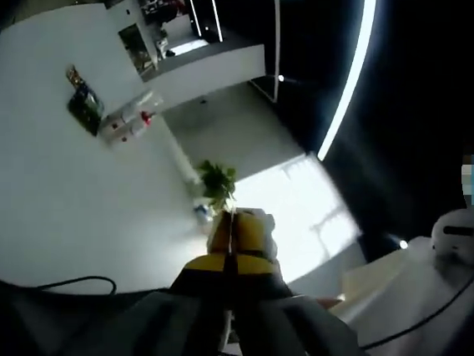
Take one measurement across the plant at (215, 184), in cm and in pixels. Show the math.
Physical span ≈ 34.8 cm
Edge pixels: (214, 210), (217, 164)
Span in the image = √((217 − 214)² + (210 − 164)²) = 46 px
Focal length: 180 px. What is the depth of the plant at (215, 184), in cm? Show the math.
Depth = focal length × physical span / span in the image = 180 × 34.8 / 46 = 136.2 cm
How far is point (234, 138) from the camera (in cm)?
312.3
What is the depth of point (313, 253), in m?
2.179
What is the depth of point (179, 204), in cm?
88.5
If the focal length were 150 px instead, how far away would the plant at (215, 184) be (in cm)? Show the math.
Depth = focal length × physical span / span in the image = 150 × 34.8 / 46 = 113.5 cm
